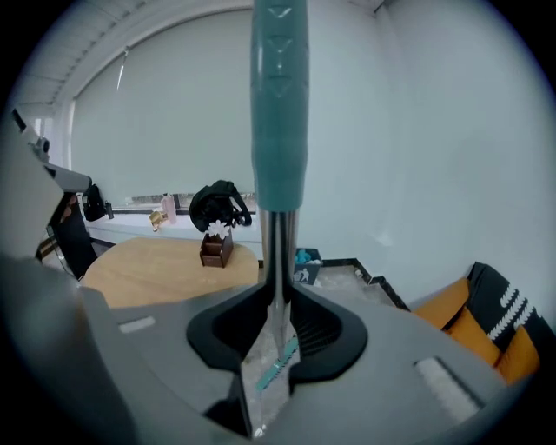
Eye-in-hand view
[request] Find the distance between the spot at pixel (358, 155) and the camera. Report lengths in m. Roughly is fine.
[reply] The picture puts the spot at pixel (358, 155) at a depth of 0.78m.
[request] Report the depth value at the spot at pixel (224, 172). Report lengths in m. Roughly is fine.
[reply] The estimated depth of the spot at pixel (224, 172) from the camera is 1.01m.
[request] Compute the depth of the spot at pixel (388, 156) in camera coordinates. Report lengths in m. Roughly is fine.
[reply] The distance from the camera to the spot at pixel (388, 156) is 0.79m.
[request] What is the direct line distance between the spot at pixel (387, 125) and the spot at pixel (358, 155)? Report lengths in m. Roughly is fine.
[reply] As the crow flies, the spot at pixel (387, 125) to the spot at pixel (358, 155) is 0.39m.
[request] camera-to-spot at pixel (198, 136) minus camera-to-spot at pixel (281, 282)? Report lengths in m. Roughly is fine.
[reply] The depth of the spot at pixel (198, 136) exceeds that of the spot at pixel (281, 282) by 0.76m.
[request] What's the depth of the spot at pixel (387, 125) in this frame? Report lengths in m. Roughly is fine.
[reply] In camera coordinates, the spot at pixel (387, 125) has a depth of 0.69m.
[request] Quick check: how far is the spot at pixel (388, 156) from the spot at pixel (355, 277)? Report lengths in m. Roughly is fine.
[reply] The spot at pixel (388, 156) and the spot at pixel (355, 277) are 1.07m apart.
